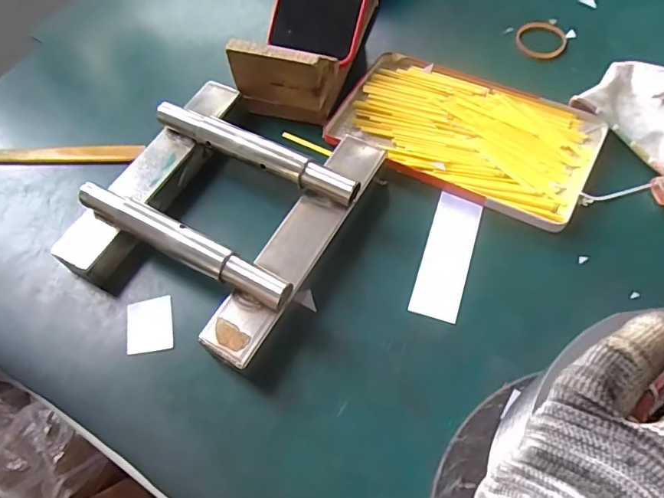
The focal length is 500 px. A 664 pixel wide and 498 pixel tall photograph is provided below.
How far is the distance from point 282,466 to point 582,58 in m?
0.42

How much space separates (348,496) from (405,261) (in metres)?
0.16

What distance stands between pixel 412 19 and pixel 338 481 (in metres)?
0.43

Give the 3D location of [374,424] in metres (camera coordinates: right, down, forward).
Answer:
(0.026, 0.109, 0.311)

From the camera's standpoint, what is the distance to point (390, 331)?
336 mm

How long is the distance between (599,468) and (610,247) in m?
0.25

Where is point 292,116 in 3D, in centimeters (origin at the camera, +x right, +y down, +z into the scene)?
(-3.5, -11.7, 43.5)

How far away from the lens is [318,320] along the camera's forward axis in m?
0.34

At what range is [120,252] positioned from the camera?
369 millimetres

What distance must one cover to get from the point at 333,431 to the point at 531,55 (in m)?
0.37

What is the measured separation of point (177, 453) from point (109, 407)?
5.5 cm

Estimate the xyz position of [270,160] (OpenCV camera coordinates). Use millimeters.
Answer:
(-46, -65, 365)

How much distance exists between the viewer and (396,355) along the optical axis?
12.92 inches

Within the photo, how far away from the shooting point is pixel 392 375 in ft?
1.06

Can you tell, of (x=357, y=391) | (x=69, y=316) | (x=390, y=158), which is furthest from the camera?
(x=390, y=158)

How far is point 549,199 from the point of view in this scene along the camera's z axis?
1.229 ft

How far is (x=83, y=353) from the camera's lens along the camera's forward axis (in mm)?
339

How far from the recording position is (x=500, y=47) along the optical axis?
0.47 metres

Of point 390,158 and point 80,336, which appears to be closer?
point 80,336

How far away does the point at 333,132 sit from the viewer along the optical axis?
42.4 centimetres

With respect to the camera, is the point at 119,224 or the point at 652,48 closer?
the point at 119,224

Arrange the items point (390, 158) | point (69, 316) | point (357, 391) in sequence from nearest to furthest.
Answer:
point (357, 391) < point (69, 316) < point (390, 158)
